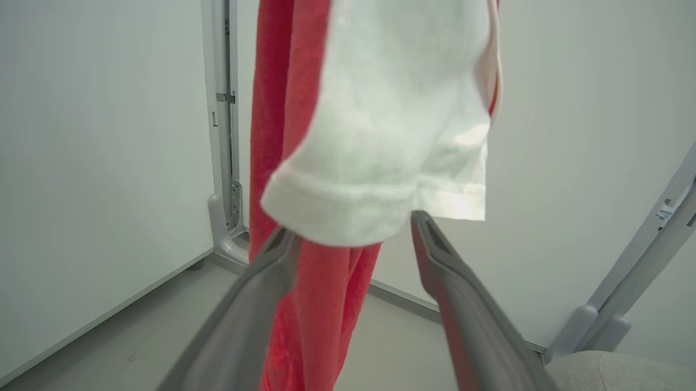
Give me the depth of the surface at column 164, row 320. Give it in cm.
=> 65 cm.
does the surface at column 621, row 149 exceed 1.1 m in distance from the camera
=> No.
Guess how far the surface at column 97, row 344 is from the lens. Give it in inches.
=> 22 in.
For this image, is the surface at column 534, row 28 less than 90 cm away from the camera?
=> Yes.
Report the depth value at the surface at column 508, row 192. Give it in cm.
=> 56 cm.
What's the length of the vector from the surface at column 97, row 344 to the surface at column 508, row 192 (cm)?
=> 97 cm.
